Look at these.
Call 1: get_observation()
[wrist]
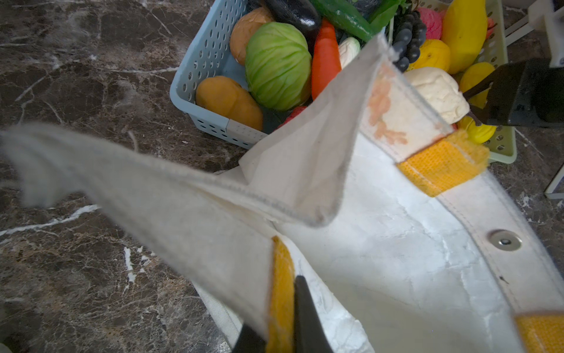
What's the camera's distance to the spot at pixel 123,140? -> 261 millimetres
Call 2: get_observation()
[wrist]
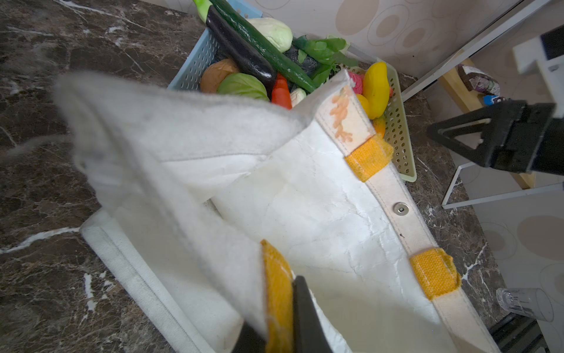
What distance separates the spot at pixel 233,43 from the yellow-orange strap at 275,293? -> 335 millimetres
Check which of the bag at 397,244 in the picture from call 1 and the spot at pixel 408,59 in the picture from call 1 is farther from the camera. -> the spot at pixel 408,59 in the picture from call 1
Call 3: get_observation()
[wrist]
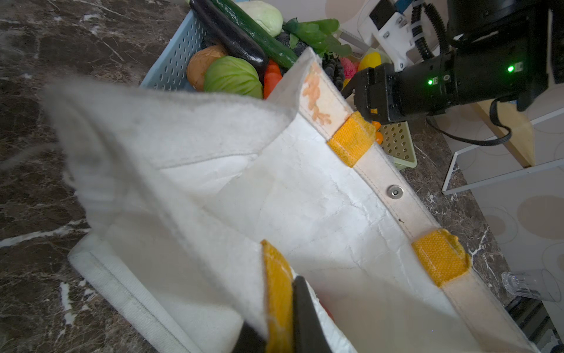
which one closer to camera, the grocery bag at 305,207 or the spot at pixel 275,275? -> the spot at pixel 275,275
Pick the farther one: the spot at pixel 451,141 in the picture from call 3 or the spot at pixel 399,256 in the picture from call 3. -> the spot at pixel 451,141 in the picture from call 3
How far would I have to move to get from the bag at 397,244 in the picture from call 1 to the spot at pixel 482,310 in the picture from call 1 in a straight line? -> 82 millimetres
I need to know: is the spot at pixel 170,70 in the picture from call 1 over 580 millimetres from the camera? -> nope
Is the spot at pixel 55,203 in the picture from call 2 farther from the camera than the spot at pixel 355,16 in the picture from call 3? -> nope
